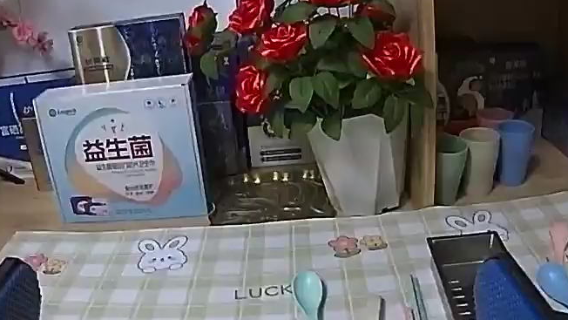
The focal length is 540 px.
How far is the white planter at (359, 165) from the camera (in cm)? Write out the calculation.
Real size ≈ 13.6 cm
Opposite edges: (318, 165), (404, 165)
Apparent size = 404 − 318 = 86 px
Depth = focal length × real size / apparent size = 540 × 13.6 / 86 = 85.4 cm
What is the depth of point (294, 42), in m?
0.671
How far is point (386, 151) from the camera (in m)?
0.792
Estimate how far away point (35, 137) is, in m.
1.076
